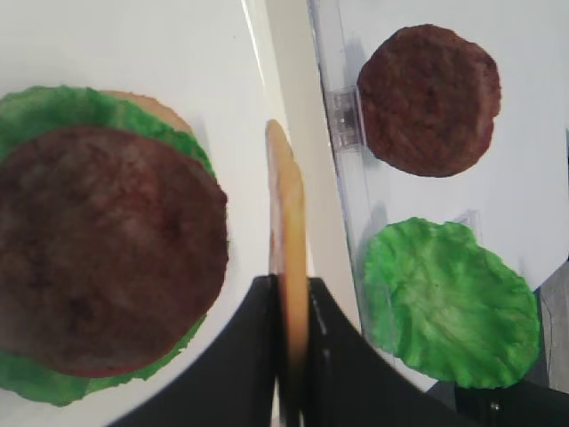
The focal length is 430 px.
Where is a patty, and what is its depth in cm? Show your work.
Location: (429, 84)
Edges: (406, 171), (447, 30)
Size in the image = √((447 - 406)² + (171 - 30)²) = 147 px
True size ≈ 8.3 cm
Depth = focal length · true size / size in the image = 430 · 8.3 / 147 = 24.3 cm
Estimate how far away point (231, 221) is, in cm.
23.3
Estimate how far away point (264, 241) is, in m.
0.246
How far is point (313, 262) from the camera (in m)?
0.275
